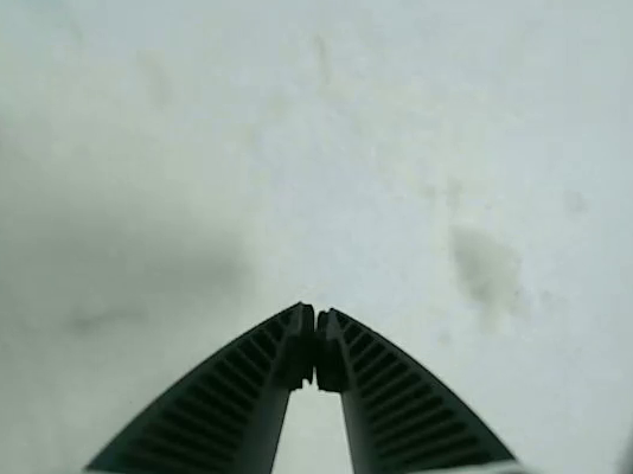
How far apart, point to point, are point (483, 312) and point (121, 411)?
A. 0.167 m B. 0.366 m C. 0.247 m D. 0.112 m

D.

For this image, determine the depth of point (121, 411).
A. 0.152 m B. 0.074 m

A.

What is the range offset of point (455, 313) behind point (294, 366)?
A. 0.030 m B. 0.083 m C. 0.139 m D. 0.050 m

D.

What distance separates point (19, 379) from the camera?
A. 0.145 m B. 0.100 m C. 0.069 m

A.

